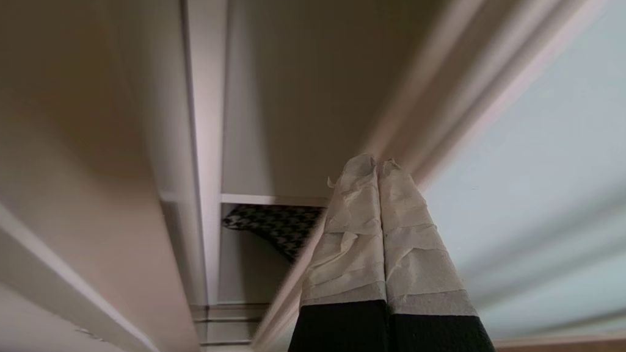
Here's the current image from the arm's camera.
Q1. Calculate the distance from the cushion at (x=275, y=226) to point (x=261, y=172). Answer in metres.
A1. I'd say 0.466 metres.

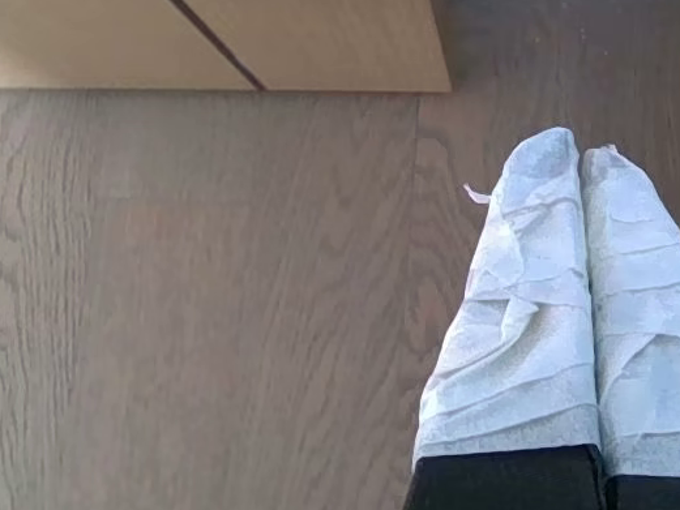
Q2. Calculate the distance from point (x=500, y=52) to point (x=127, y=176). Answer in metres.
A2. I'd say 0.343 metres.

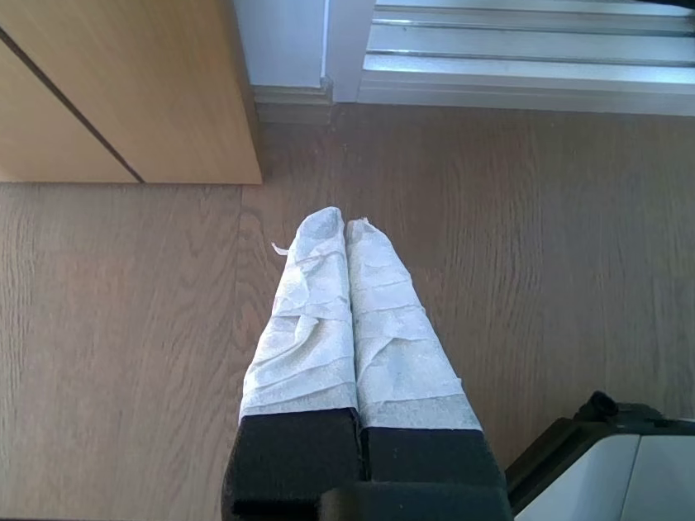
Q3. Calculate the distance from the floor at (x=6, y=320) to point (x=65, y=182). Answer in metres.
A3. I'd say 0.204 metres.

